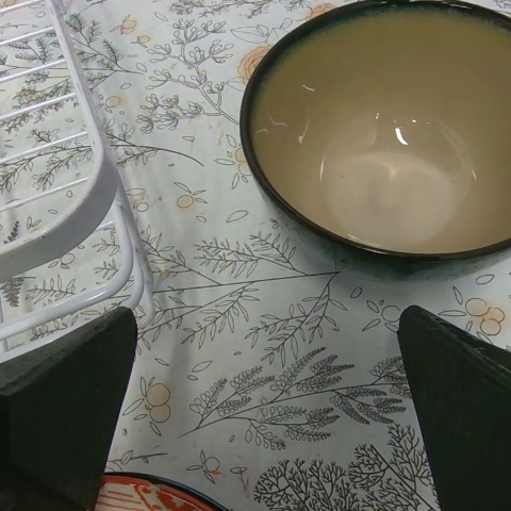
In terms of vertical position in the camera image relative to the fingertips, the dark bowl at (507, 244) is further up.
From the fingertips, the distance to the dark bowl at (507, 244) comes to 7.8 cm.
